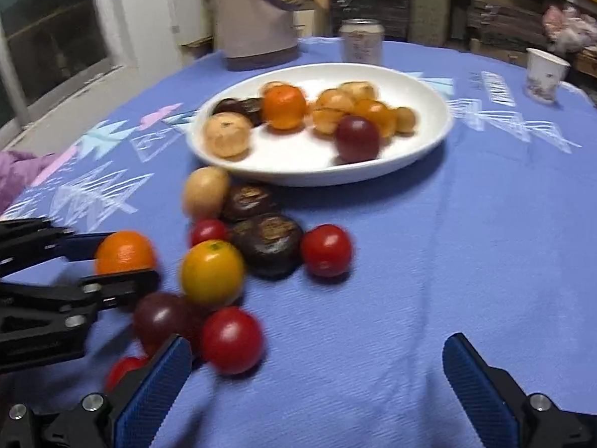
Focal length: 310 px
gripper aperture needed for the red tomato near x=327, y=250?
It's about 29 mm across.
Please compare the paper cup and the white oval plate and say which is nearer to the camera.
The white oval plate is closer.
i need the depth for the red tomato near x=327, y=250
166 mm or so.
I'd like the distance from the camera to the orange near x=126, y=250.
Close to 159 mm.
